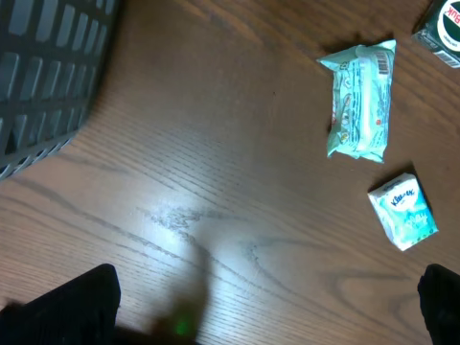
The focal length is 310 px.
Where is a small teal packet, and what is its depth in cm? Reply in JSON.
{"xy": [397, 199], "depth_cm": 34.0}
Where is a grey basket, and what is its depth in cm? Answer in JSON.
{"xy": [33, 42], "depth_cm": 16.9}
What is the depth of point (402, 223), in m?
0.34
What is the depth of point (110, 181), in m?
0.34
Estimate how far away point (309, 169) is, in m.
0.35
